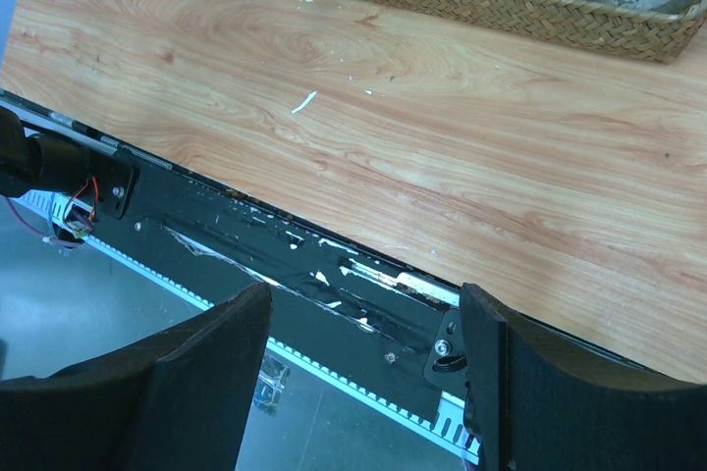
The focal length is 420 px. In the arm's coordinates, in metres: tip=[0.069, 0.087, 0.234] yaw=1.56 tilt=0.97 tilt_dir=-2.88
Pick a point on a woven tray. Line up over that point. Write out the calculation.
Woven tray: at (623, 31)
Where the gripper would land: (473, 268)
Offset right in the picture ≈ 0.110 m
Offset up in the picture ≈ 0.161 m
Picture right, in the arm's axes = (cos(yaw), sin(yaw)) = (cos(1.56), sin(1.56)) = (0.011, 1.000)
Picture up, in the arm's axes = (-sin(yaw), cos(yaw)) = (-1.000, 0.011)
Move = offset right · picture right + offset up · picture up = 0.110 · (0.011, 1.000) + 0.161 · (-1.000, 0.011) = (-0.160, 0.112) m
New position = tip + move = (0.069, 0.087) + (-0.160, 0.112) = (-0.091, 0.199) m
Length of the move = √((-0.160)² + 0.112²) = 0.195 m
Lined up to begin with (within 0.02 m)? 0.195 ≥ 0.02, so no
